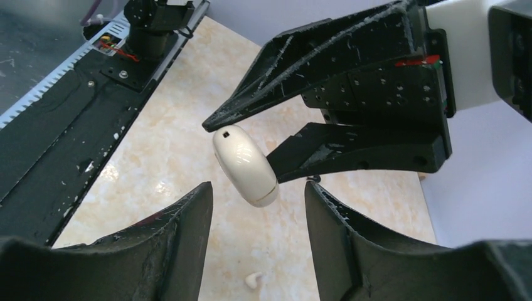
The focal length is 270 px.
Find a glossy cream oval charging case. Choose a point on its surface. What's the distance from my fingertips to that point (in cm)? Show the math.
Where the fingertips would meet: at (258, 189), depth: about 14.9 cm
Glossy cream oval charging case: at (243, 160), depth: about 13.5 cm
Forward = object depth - fingertip depth = 13.5 - 14.9 = -1.4 cm
Right of the fingertips: about -0.7 cm
Down from the fingertips: about -1.7 cm
Total distance = sqrt(forward^2 + right^2 + down^2) = sqrt((-1.4)^2 + (-0.7)^2 + (-1.7)^2) = 2.3 cm
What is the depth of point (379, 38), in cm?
11.9
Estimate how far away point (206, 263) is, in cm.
36.8
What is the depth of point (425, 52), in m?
0.13
